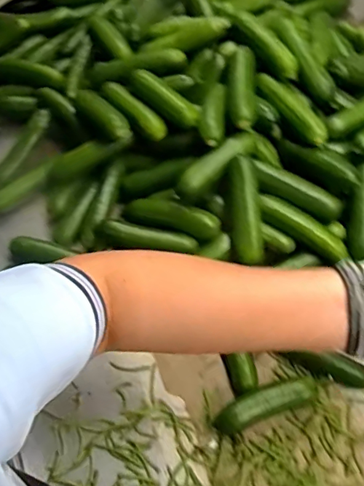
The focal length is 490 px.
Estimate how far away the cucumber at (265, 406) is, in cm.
52.3
